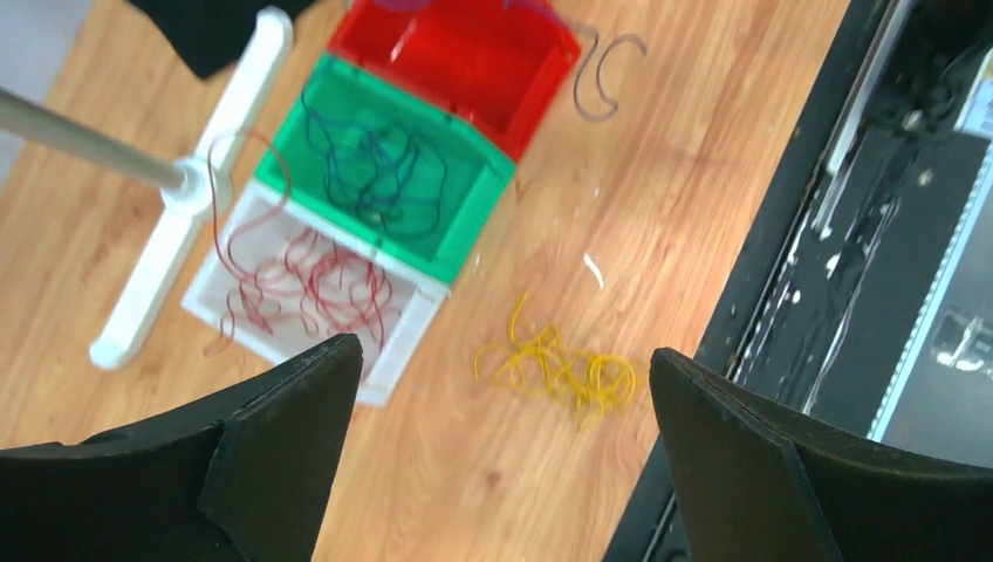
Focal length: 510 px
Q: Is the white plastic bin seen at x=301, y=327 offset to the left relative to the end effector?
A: Yes
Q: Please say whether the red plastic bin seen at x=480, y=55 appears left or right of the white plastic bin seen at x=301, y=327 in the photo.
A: Right
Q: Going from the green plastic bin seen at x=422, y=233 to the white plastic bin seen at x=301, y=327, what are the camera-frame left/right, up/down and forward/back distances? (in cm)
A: 11.3 cm left, 8.7 cm down and 0.1 cm forward
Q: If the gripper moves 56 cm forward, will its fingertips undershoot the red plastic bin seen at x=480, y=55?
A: No
